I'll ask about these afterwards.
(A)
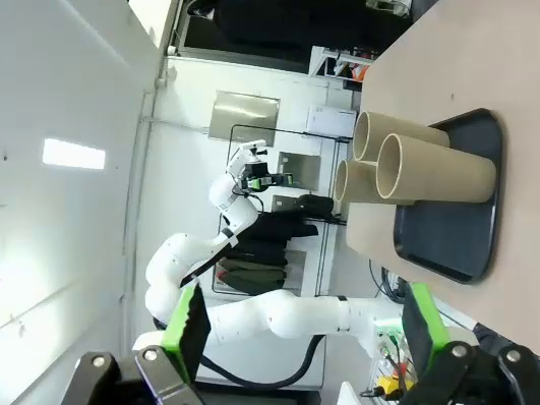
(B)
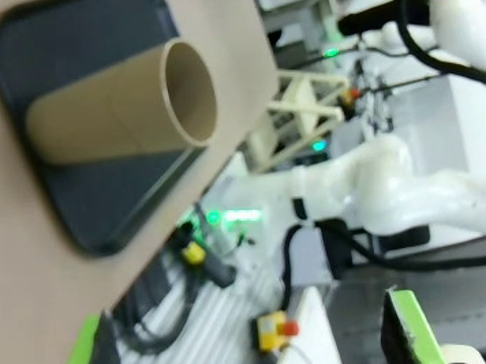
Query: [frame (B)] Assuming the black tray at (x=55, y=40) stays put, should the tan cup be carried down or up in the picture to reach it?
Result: up
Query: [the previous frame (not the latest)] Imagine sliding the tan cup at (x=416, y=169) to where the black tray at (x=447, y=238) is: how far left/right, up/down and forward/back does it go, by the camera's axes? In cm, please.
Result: 10.7 right; 10.6 down; 14.2 forward
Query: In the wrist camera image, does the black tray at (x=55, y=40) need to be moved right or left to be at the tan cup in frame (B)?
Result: right
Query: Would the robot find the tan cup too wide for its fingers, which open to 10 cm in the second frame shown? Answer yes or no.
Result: No
